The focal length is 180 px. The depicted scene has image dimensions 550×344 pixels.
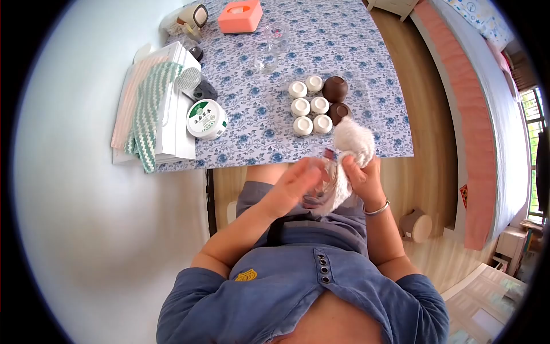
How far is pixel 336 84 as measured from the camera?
14.35 inches

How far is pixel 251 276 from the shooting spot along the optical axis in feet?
0.651

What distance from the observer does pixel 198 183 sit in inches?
34.00

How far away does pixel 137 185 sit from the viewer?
1.438ft

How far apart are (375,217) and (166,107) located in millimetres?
449

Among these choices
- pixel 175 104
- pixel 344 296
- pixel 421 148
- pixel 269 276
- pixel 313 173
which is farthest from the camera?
pixel 421 148

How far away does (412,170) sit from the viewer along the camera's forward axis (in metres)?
1.074

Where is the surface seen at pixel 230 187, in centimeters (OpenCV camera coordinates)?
(-31.4, 8.6, 101.6)

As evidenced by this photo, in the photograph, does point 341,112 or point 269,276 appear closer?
point 269,276

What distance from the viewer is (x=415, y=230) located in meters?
0.868

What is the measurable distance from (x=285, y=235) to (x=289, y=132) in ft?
0.770

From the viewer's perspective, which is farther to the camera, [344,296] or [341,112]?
[341,112]

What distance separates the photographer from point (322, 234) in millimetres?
354

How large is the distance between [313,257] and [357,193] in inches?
4.75

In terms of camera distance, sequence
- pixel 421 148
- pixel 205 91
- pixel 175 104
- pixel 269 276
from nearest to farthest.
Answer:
pixel 269 276
pixel 175 104
pixel 205 91
pixel 421 148

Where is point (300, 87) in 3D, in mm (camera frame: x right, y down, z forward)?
(40, -198, 372)

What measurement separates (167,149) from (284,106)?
0.286m

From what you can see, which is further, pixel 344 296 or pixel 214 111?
pixel 214 111

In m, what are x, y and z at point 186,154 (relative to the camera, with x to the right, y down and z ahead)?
(-0.237, -0.045, 0.381)

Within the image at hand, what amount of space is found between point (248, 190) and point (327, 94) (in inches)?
12.47

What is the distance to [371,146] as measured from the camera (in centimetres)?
22.3

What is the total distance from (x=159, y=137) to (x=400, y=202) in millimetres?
1386

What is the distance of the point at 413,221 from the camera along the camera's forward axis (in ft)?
3.171
